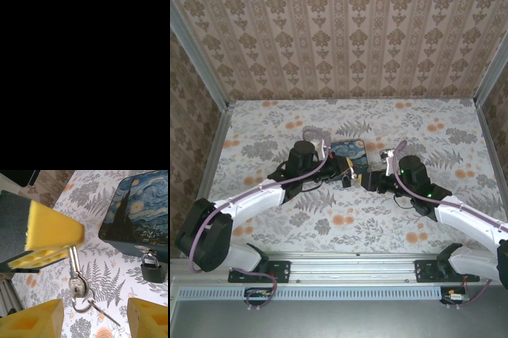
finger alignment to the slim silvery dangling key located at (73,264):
1.6 cm left / 1.3 cm up
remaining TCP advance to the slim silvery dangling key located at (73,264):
2.8 cm
